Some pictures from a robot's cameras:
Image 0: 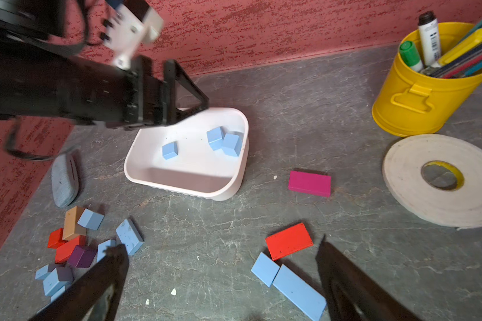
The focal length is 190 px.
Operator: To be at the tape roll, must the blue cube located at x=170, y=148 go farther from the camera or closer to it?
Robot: closer
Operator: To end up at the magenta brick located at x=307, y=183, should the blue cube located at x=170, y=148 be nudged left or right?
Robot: right
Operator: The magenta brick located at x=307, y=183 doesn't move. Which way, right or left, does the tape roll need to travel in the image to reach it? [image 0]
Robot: left
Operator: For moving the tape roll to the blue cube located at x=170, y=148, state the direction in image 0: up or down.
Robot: up
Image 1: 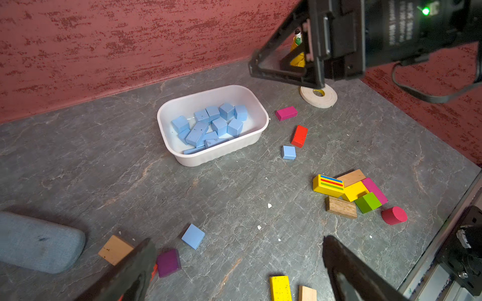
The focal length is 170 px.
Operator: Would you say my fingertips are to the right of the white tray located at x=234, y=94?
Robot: yes
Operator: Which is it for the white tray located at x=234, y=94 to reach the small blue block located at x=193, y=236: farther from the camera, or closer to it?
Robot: closer
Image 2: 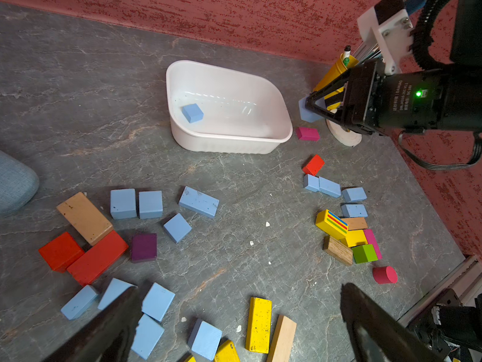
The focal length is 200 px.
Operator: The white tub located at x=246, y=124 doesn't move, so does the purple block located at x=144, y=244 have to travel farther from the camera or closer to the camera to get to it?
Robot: farther
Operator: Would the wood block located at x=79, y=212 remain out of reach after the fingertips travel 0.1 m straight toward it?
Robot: yes
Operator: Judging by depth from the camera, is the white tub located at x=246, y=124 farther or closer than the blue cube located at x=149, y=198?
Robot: farther
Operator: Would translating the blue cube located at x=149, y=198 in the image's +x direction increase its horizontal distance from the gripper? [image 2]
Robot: no
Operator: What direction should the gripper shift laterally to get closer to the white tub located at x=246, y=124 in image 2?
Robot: right
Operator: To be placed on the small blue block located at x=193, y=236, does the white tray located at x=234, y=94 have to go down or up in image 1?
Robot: down
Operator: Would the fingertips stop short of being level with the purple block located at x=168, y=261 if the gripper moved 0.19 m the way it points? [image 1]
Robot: no
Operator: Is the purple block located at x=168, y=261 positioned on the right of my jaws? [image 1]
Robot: no
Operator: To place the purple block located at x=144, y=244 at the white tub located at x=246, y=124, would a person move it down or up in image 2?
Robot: up
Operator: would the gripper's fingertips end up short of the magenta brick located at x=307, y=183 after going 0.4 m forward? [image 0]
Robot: no
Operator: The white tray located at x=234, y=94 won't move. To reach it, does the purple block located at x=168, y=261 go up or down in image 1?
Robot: up
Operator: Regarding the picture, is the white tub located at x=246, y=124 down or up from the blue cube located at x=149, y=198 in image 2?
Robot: up
